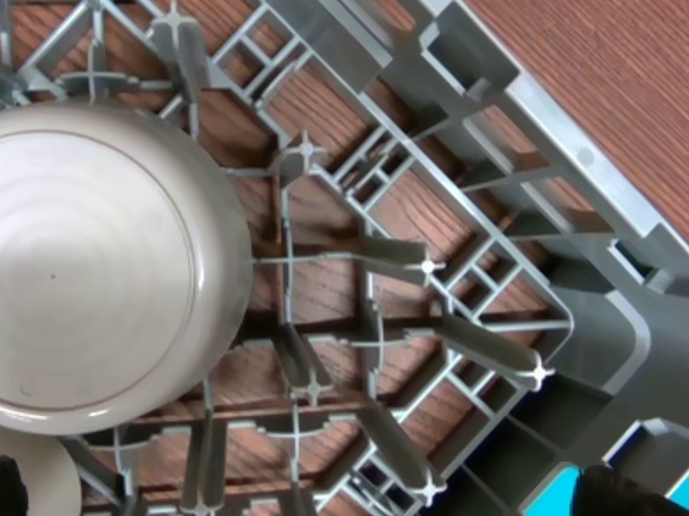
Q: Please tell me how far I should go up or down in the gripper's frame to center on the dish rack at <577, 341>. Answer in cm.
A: down 6.6 cm
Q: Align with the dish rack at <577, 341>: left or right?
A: right
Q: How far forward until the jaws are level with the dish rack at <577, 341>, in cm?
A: about 15.6 cm
